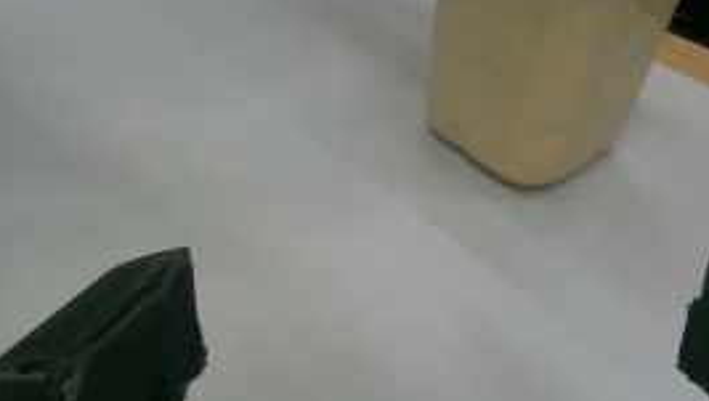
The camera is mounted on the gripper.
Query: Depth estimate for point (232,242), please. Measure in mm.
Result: 246
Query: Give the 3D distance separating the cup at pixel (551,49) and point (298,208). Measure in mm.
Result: 125
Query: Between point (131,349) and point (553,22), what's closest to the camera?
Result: point (131,349)
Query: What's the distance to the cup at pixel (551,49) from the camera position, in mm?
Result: 224
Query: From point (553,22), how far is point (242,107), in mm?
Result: 171
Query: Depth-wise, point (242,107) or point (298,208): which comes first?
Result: point (298,208)
